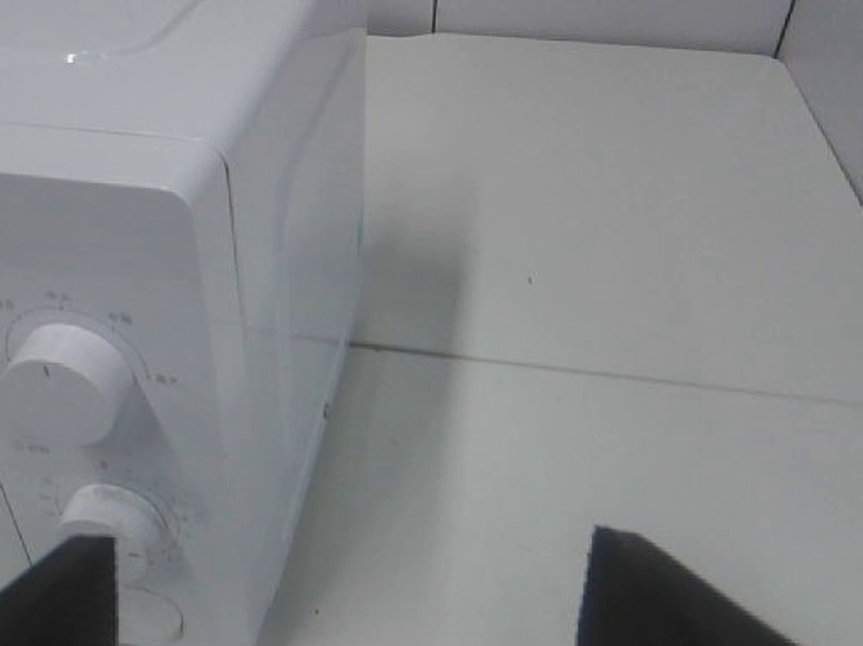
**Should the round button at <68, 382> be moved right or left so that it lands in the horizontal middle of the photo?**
Right.

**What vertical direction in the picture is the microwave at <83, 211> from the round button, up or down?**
Up.

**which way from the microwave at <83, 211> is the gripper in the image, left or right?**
Right.

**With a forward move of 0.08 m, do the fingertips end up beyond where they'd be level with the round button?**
No.

